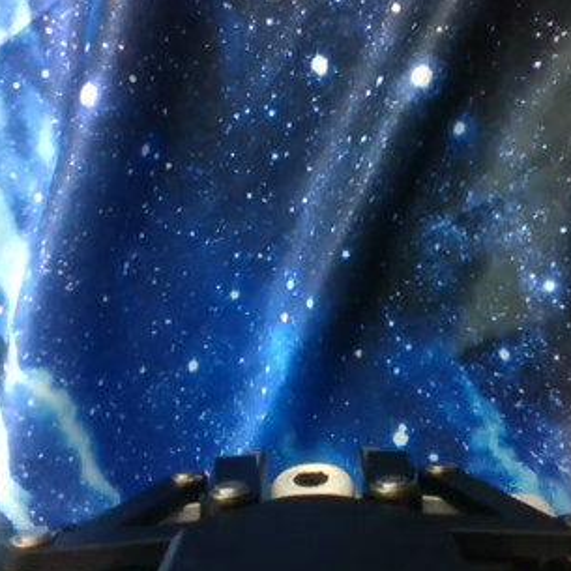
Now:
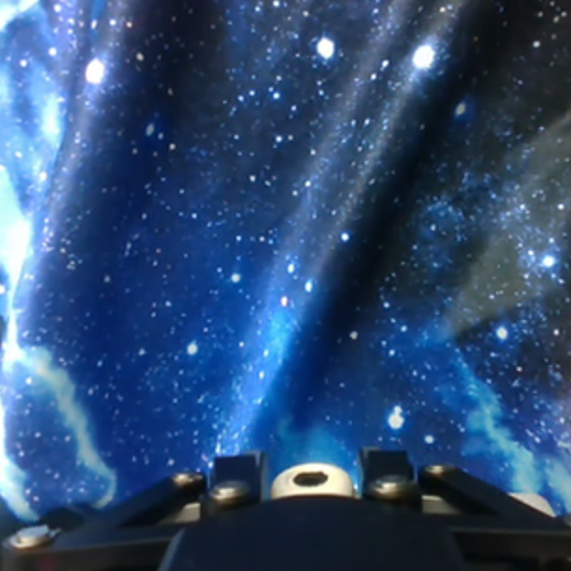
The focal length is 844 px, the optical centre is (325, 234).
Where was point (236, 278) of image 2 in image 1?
[235, 294]
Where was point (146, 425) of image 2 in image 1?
[149, 443]
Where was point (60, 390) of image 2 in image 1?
[62, 411]
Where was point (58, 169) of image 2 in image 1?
[54, 191]
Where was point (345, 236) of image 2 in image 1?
[345, 253]
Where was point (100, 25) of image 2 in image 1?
[93, 48]
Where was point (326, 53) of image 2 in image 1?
[321, 70]
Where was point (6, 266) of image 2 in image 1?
[4, 287]
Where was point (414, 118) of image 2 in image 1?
[412, 136]
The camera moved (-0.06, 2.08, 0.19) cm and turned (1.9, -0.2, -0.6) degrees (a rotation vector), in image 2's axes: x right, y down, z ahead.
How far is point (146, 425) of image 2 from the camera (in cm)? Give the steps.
Match in image 1: (149, 443)
Lens distortion: small
With the camera's turn undone = (149, 443) rotated by (-1.9, 0.2, 0.6) degrees = (148, 471)
Parallax in y = 471 − 425 = 46 px
Pixels from centre = 471 − 234 = 237 px
Depth = (focal length × move down − pixels from centre × move ahead) ÷ parallax = (844 × 2.08 − 237 × 0.19) ÷ 46 = (1755.52 − 45.03) ÷ 46 = 1710.49 ÷ 46 = 37.2 cm
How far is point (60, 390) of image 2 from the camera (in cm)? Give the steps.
Match in image 1: (62, 411)
Lens distortion: small
With the camera's turn undone = (62, 411) rotated by (-1.9, 0.2, 0.6) degrees = (61, 437)
Parallax in y = 437 − 390 = 47 px
Pixels from centre = 437 − 234 = 203 px
Depth = (focal length × move down − pixels from centre × move ahead) ÷ parallax = (844 × 2.08 − 203 × 0.19) ÷ 47 = (1755.52 − 38.57) ÷ 47 = 1716.95 ÷ 47 = 36.5 cm
